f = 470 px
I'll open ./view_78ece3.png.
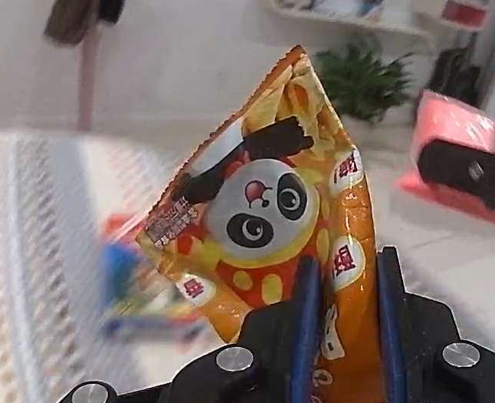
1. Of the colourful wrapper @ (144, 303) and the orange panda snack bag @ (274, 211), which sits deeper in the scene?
The colourful wrapper.
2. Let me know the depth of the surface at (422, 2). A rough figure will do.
2.1 meters.
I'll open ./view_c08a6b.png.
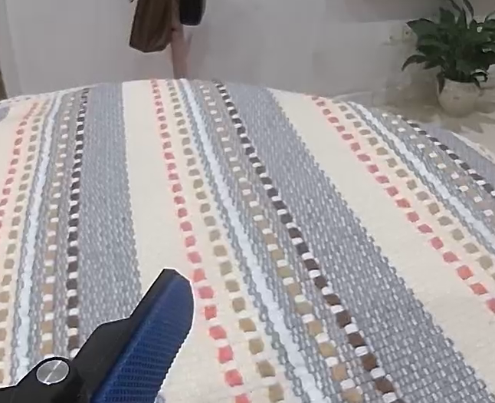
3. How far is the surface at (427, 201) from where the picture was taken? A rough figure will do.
0.3 meters.
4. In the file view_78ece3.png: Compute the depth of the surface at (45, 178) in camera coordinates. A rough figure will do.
0.4 meters.
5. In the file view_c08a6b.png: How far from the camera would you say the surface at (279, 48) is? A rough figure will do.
1.8 meters.
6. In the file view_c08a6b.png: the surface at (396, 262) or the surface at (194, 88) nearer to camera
The surface at (396, 262).
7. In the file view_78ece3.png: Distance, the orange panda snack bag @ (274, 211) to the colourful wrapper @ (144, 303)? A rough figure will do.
0.2 meters.
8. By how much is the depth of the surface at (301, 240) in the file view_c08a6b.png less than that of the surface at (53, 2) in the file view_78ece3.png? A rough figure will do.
1.2 meters.
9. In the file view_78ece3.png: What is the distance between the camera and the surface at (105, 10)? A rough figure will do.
1.4 meters.
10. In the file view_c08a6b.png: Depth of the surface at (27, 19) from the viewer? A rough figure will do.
1.5 meters.
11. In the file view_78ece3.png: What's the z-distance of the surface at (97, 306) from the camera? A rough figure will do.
0.3 meters.
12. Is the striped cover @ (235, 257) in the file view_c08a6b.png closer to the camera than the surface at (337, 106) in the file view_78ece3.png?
Yes.
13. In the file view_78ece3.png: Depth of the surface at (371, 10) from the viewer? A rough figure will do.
2.0 meters.
